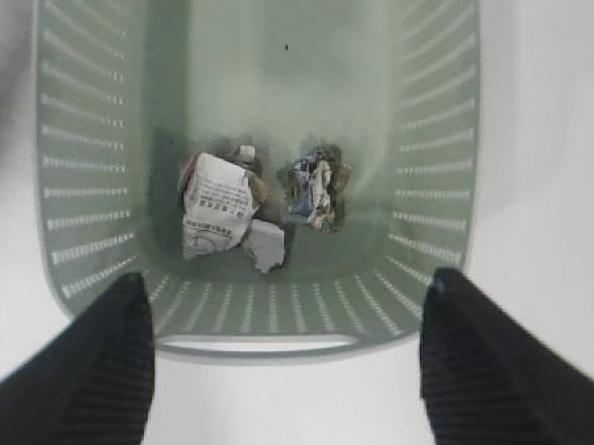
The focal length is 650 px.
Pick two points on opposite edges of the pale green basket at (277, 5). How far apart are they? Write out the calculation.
Real size ≈ 15.7 cm
Edges: (38, 109), (478, 109)
Size in the image = 478 - 38 = 440 px
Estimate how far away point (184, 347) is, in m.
0.224
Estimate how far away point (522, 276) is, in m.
0.315
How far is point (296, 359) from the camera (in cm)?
21.8
